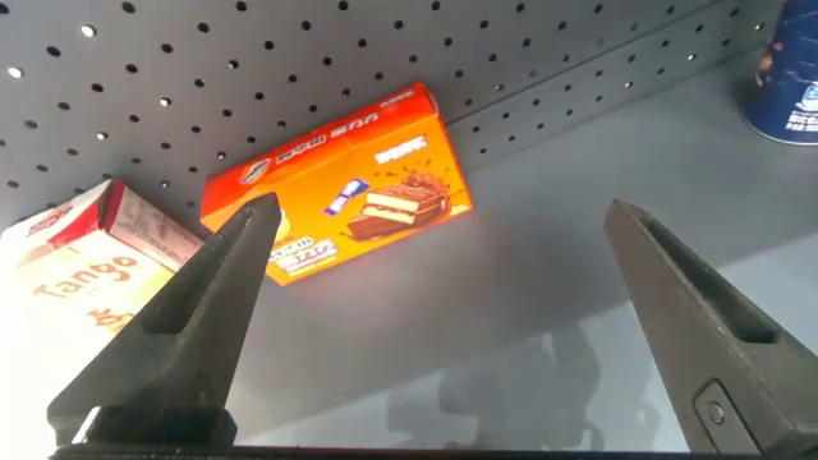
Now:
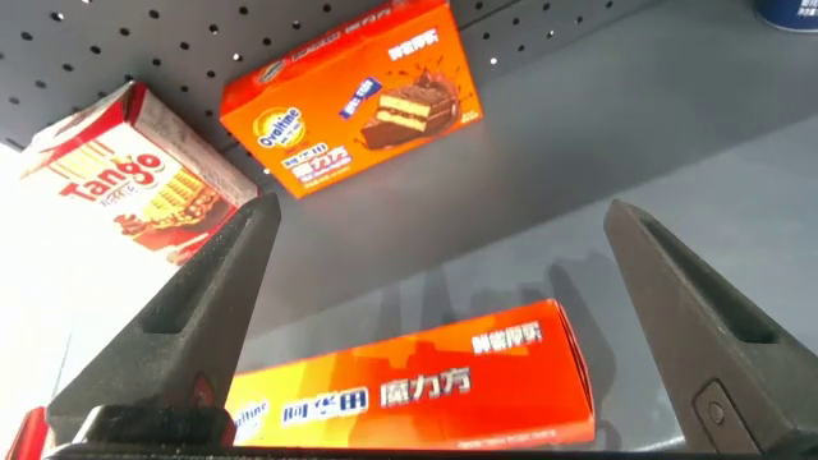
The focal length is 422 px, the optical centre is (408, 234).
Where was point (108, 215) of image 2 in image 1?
[81, 309]
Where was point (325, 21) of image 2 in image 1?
[311, 120]
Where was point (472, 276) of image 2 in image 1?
[459, 393]
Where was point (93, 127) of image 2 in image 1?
[69, 228]
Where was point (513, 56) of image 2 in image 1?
[503, 146]
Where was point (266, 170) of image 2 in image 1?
hidden
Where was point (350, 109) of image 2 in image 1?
[336, 206]
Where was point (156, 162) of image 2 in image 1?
[132, 262]
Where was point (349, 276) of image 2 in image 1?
[332, 380]
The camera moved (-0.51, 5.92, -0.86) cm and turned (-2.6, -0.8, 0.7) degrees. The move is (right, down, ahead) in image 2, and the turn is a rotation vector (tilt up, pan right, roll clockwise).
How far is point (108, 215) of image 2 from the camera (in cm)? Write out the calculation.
In image 1: (81, 309)
Lens distortion: small
With the camera's turn undone = (81, 309) rotated by (2.6, 0.8, -0.7) degrees = (93, 293)
Shift in y = 293 − 215 = 78 px
Pixels from centre = 293 − 234 = 59 px
Depth = (focal length × move down − pixels from centre × move ahead) ÷ shift = (422 × 5.92 − 59 × (-0.86)) ÷ 78 = (2498.24 − (-50.74)) ÷ 78 = 2548.98 ÷ 78 = 32.7 cm
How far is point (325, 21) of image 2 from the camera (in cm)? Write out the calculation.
In image 1: (311, 120)
Lens distortion: small
With the camera's turn undone = (311, 120) rotated by (2.6, 0.8, -0.7) degrees = (314, 101)
Shift in y = 101 − 21 = 80 px
Pixels from centre = 101 − 234 = -133 px
Depth = (focal length × move down − pixels from centre × move ahead) ÷ shift = (422 × 5.92 − (-133) × (-0.86)) ÷ 80 = (2498.24 − 114.38) ÷ 80 = 2383.86 ÷ 80 = 29.8 cm
